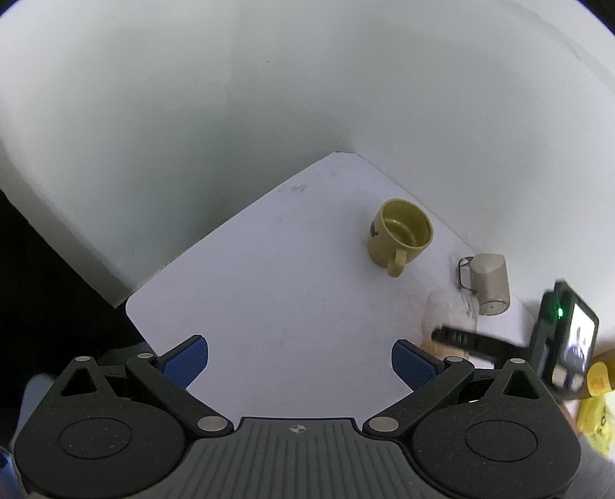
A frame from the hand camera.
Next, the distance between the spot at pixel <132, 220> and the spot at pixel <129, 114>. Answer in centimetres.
Straight line: 36.0 cm.

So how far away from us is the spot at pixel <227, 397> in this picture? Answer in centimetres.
31.7 cm from the camera.

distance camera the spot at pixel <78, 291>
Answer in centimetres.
Depth: 65.8 cm.

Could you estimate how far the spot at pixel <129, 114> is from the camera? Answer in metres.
Roughly 0.517 m.

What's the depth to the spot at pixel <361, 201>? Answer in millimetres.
Around 495 mm.

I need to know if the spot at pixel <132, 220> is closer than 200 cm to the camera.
yep

